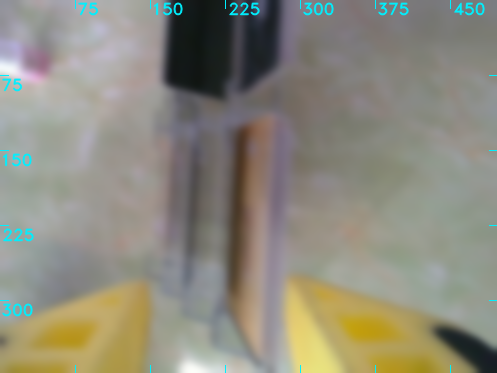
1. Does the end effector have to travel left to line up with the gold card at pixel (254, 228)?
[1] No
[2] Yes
1
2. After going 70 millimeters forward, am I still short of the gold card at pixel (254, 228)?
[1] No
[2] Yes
1
